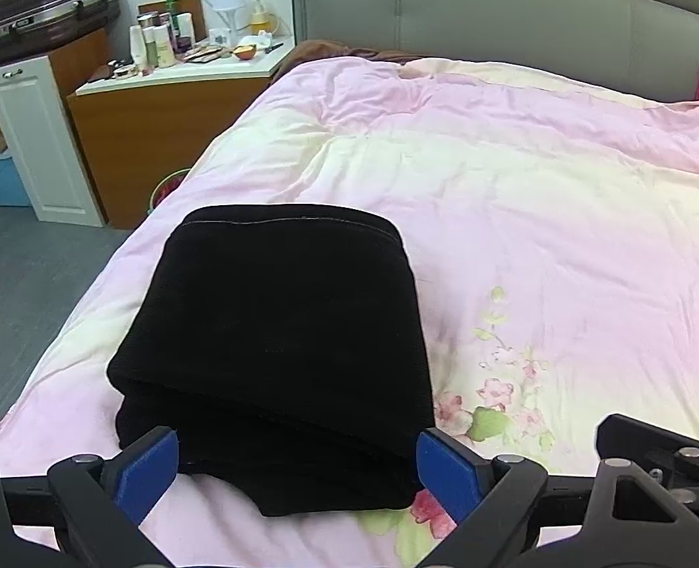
| nearest pick (the spot at [113, 536], the black pants at [275, 339]) | the spot at [113, 536] |
| est. distance the spot at [311, 173] to the spot at [375, 389] | 0.435 m |
| deeper of the spot at [561, 375] and the pink floral quilt at [591, 220] | the pink floral quilt at [591, 220] |
| pixel of the grey headboard | [525, 2] |
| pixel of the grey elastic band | not in view |
| depth reading for the white cabinet at [44, 141] | 1.554 m |
